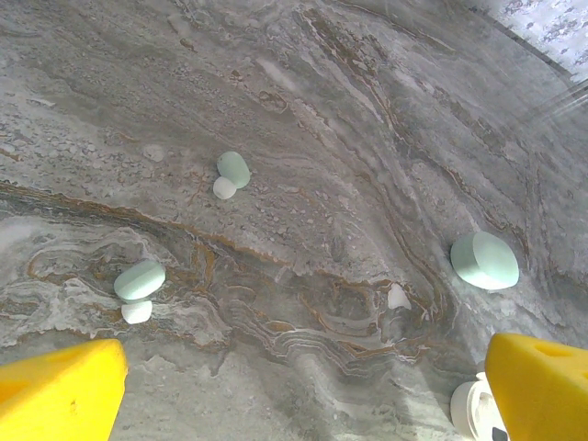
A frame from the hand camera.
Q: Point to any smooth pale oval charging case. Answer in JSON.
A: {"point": [484, 259]}
